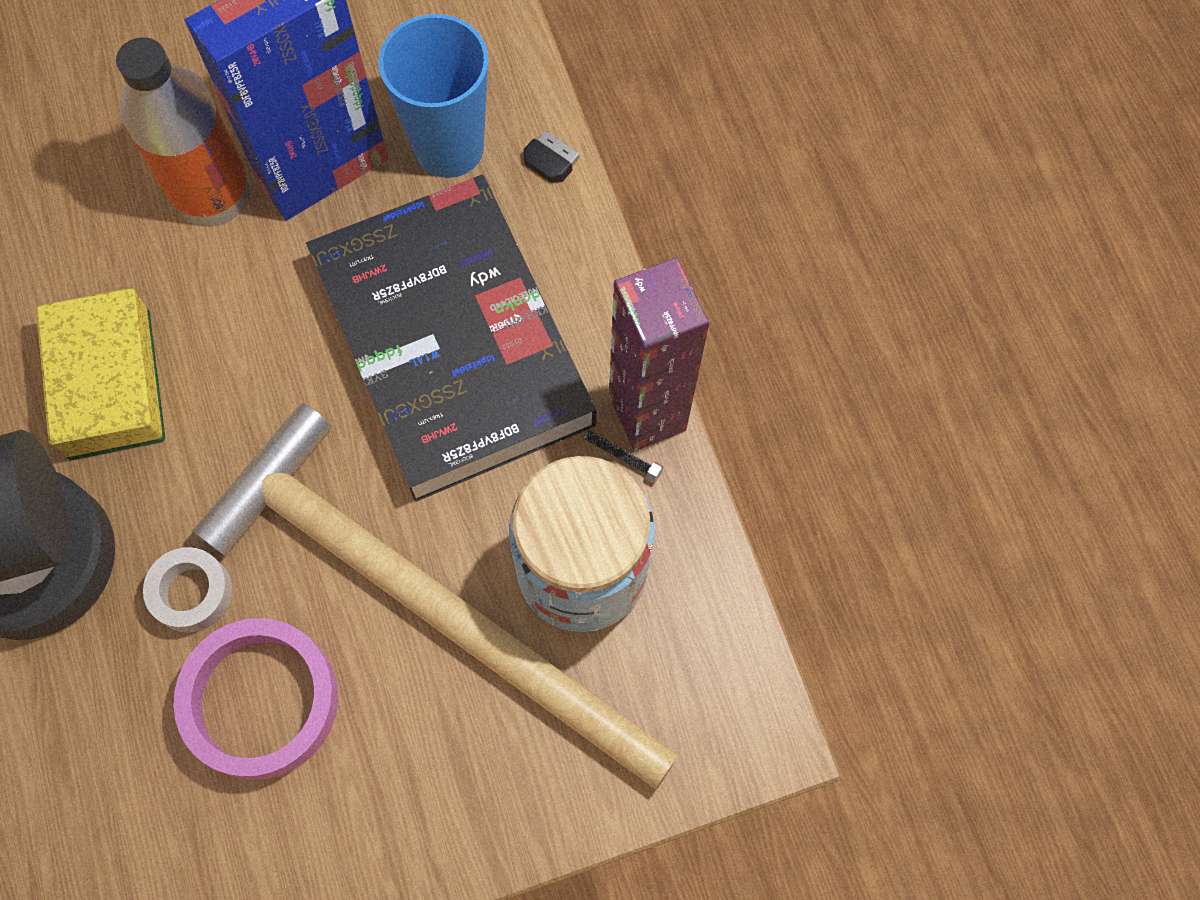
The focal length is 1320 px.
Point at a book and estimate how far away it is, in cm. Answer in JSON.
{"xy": [451, 336], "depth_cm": 89.1}
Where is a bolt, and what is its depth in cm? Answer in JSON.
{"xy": [626, 456], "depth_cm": 88.9}
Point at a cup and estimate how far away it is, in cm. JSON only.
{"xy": [438, 75], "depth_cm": 93.6}
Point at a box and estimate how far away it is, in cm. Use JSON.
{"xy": [292, 94], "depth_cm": 84.0}
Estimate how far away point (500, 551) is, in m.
0.877
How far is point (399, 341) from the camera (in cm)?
89.0
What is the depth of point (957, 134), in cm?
200.5
